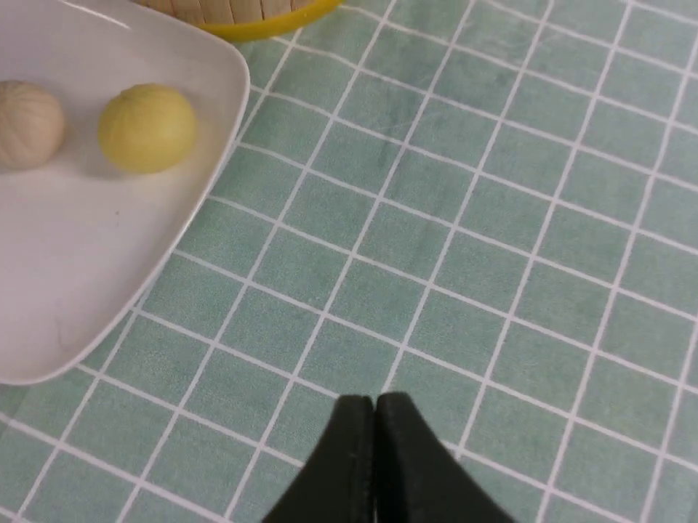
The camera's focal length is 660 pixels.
Straight-line distance, pixel 452,473 to the checked cloth at 519,219: 31 centimetres.
In the depth comparison of pixel 335,94 and pixel 295,454, the closer one is pixel 295,454.
The vector from pixel 295,454 to pixel 335,94 has a length of 21 centimetres.
For pixel 315,288 versus pixel 452,473, closer to the camera is pixel 452,473.
The distance between the lens and the checked cloth at 519,219 is 37 centimetres.
Pixel 614,308 lies at roughly 36 centimetres from the camera.
